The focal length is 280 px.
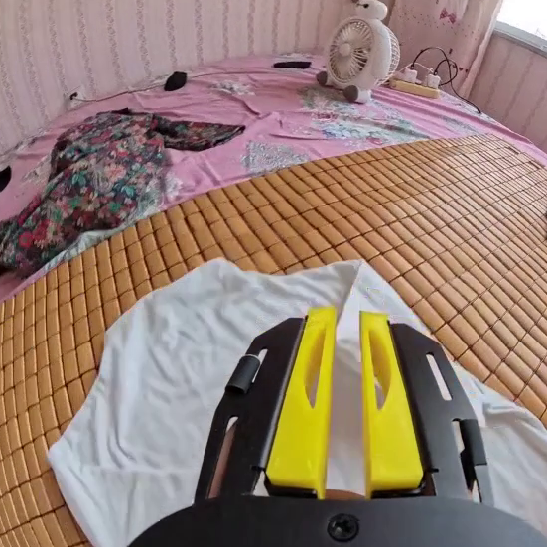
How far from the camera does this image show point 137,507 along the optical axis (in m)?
0.17

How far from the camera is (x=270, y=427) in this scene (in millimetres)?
69

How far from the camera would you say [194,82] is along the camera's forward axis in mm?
855

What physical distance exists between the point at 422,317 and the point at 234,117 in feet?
1.95

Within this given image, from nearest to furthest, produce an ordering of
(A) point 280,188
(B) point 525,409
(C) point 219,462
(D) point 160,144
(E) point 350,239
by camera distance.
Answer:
(C) point 219,462
(B) point 525,409
(E) point 350,239
(A) point 280,188
(D) point 160,144

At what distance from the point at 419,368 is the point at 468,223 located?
388 millimetres

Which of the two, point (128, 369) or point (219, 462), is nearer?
point (219, 462)

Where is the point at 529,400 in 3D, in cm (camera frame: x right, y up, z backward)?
(25.6, -12.8, -18.1)

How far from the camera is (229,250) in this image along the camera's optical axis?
0.34 metres

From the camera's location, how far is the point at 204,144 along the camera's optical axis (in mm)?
516

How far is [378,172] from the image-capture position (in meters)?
0.44

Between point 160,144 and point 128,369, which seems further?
point 160,144

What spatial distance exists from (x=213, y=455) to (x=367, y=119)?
70.8 centimetres

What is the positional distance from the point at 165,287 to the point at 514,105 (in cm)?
160.5

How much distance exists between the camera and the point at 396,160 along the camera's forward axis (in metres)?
0.47

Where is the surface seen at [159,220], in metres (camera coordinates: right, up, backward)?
(-0.164, 0.075, -0.389)

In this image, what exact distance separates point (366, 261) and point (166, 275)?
0.24 metres

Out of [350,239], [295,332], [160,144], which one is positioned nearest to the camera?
[295,332]

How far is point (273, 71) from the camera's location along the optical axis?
0.88 metres

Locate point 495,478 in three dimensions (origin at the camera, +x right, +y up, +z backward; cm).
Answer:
(18.5, -18.1, -14.6)

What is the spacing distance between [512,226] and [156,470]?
58.0 centimetres

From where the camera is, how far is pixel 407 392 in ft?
0.23

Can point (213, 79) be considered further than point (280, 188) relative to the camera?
Yes
